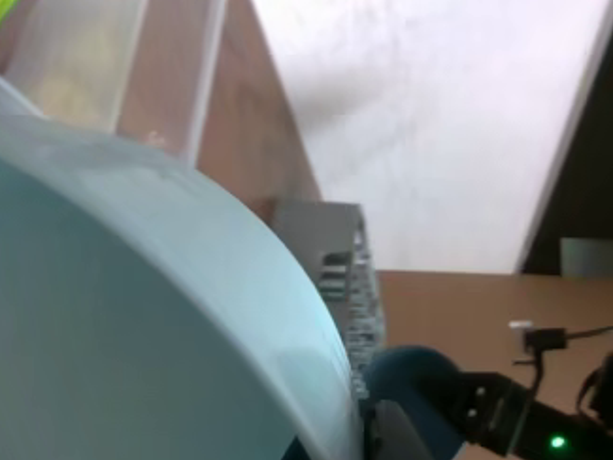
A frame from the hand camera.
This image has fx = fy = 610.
Pick the farther one: pixel 414,264 or pixel 530,49. Format: JSON
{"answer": "pixel 414,264"}
Which is more close to camera, pixel 59,0 or pixel 357,131? Format: JSON
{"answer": "pixel 59,0"}
How far are pixel 596,159 and pixel 530,49 from each other in cm? Format: JSON
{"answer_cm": 83.9}
What's the length of the vector from pixel 378,268 to pixel 357,131 in cm? Format: JSON
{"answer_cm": 53.2}
Find the real distance, not the image one, between pixel 414,264 and pixel 59,0. (Unit: cm) Format: JSON
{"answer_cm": 104.8}
Which of pixel 378,268 and pixel 529,147 is at the front, depth-wise? Format: JSON
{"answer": "pixel 529,147"}
Compute the depth of pixel 596,159 in camera coordinates. (Unit: cm) Format: JSON
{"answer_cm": 135.4}
